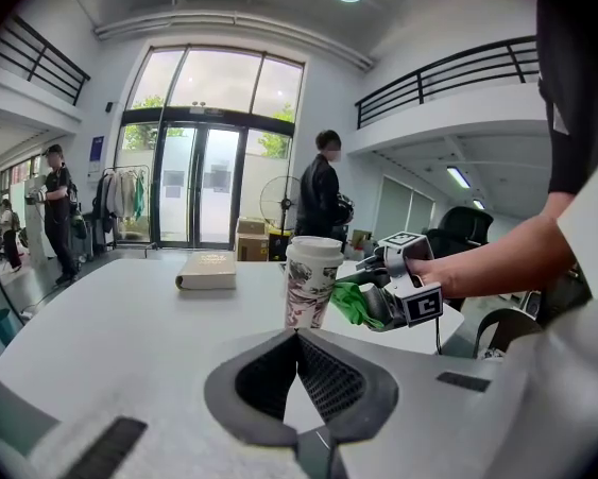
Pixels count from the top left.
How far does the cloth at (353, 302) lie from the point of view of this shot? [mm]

The image puts the cloth at (353, 302) at a depth of 223mm.

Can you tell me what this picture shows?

A gripper points across a white table with a patterned cup and a thick book on it, while someone at the right holds a device near a green cloth and other people stand in a bright, high-ceilinged room.

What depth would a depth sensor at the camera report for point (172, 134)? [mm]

From where the picture was taken, point (172, 134) is about 2178mm away.

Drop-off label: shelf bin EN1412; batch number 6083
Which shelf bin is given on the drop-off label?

Shelf bin EN1412

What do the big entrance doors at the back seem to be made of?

They seem to be made of glass with dark frames.

